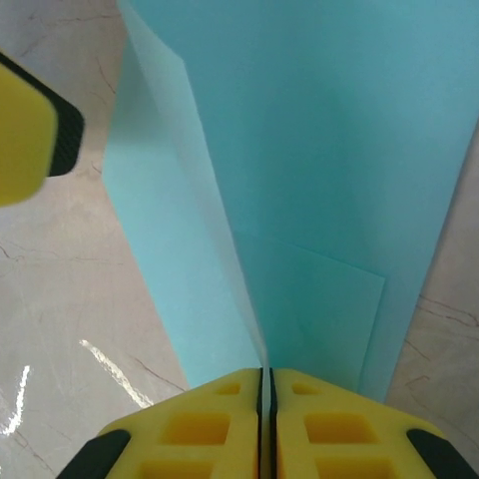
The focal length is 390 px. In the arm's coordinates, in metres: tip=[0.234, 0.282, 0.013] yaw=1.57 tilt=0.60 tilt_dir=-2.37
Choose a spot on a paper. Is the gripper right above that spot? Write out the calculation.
Paper: pixel (333, 110)
Going straight down, the gripper lands at: (274, 382)
Offset right in the image ≈ 0.016 m
Offset up in the image ≈ 0.063 m
Image right, in the arm's axes = (cos(yaw), sin(yaw)) = (cos(1.57), sin(1.57)) = (0.001, 1.000)
Image up, in the arm's axes = (-sin(yaw), cos(yaw)) = (-1.000, 0.001)
Move = offset right × image right + offset up × image up = 0.016 × (0.001, 1.000) + 0.063 × (-1.000, 0.001) = (-0.063, 0.016) m
Goal = tip + move = (0.234, 0.282) + (-0.063, 0.016) = (0.171, 0.298) m
Distance to move = √((-0.063)² + 0.016²) = 0.065 m
Lined up (within 0.02 m)? 0.065 ≥ 0.02, so no
